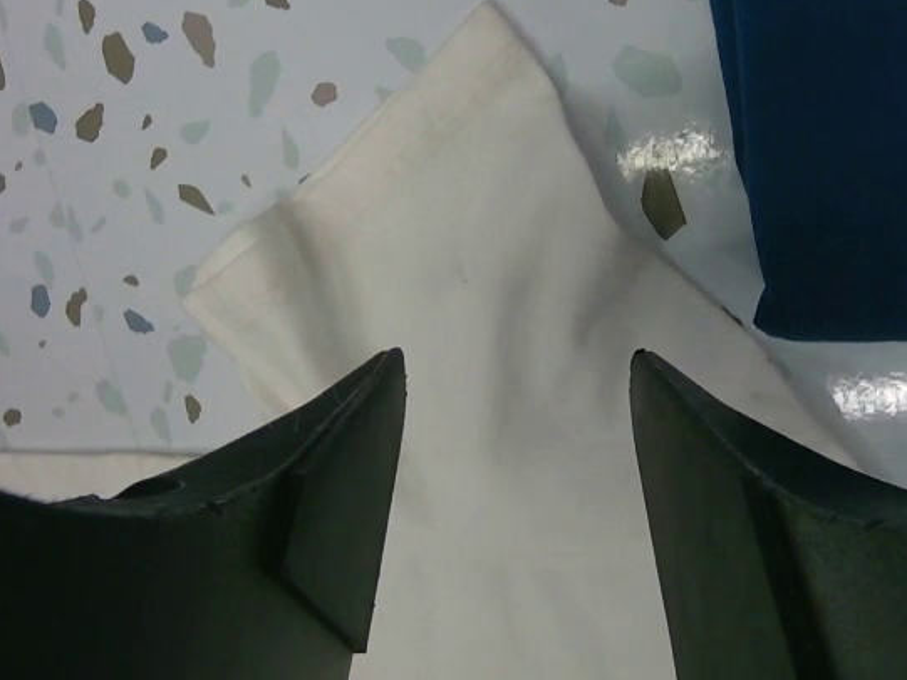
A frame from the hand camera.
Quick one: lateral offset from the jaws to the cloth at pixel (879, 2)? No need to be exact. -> 8cm right
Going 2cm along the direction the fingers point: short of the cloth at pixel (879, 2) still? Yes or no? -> yes
